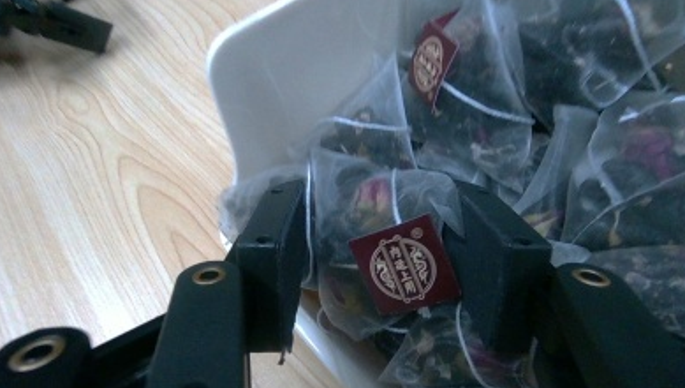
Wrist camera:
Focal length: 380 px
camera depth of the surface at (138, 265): 183 millimeters.
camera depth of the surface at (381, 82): 118 millimeters.
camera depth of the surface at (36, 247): 190 millimeters.
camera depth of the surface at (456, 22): 108 millimeters.
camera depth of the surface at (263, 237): 75 millimeters.
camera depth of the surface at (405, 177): 88 millimeters.
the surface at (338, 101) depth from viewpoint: 130 millimeters.
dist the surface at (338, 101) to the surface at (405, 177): 52 millimeters.
